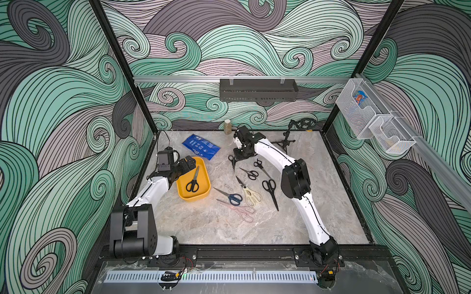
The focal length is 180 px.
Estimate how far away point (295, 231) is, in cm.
81.9
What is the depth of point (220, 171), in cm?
103.3
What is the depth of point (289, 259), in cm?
75.3
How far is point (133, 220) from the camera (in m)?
0.467
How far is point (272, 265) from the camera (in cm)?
73.4
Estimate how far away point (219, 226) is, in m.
0.832
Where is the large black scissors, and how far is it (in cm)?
(269, 186), 96.8 cm
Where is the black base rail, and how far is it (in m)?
(359, 256), 0.759 m
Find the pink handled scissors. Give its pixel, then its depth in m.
(245, 212), 0.871 m
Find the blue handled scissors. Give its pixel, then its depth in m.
(235, 199), 0.911 m
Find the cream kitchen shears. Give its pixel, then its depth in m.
(251, 196), 0.920 m
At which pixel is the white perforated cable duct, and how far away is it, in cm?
(111, 276), 70.6 cm
